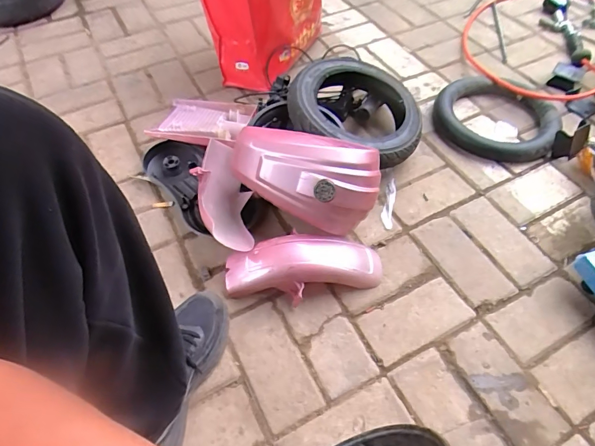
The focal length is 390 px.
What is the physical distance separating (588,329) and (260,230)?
0.60 m

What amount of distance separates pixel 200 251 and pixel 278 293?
0.597 ft

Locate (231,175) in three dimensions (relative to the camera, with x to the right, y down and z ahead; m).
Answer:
(-0.136, -0.097, 0.803)

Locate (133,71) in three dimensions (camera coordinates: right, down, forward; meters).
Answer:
(-0.454, -0.420, 1.079)

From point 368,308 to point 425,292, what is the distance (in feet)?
0.35

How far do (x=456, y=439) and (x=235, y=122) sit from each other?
0.74 metres

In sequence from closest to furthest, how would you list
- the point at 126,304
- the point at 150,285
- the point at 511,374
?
1. the point at 126,304
2. the point at 150,285
3. the point at 511,374

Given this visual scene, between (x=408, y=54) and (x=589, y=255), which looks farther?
(x=408, y=54)

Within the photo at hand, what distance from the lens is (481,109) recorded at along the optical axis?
98.3 cm

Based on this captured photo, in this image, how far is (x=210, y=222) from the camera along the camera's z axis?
26.21 inches

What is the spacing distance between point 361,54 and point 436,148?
42.7 cm

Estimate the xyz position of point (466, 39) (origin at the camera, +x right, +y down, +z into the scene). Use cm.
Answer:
(50.7, -55.0, 116.6)

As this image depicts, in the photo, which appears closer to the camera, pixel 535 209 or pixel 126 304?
pixel 126 304

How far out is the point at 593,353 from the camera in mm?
622

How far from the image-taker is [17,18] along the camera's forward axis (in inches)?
47.27

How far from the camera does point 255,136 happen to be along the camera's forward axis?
706 mm

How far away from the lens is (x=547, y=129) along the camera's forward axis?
0.87 m

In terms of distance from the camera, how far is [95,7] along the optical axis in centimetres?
131.4

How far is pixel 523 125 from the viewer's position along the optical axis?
36.85 inches

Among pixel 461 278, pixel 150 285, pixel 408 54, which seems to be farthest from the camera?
pixel 408 54

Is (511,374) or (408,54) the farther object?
(408,54)

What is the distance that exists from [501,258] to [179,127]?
712 millimetres

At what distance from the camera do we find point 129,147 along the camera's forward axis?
0.90m
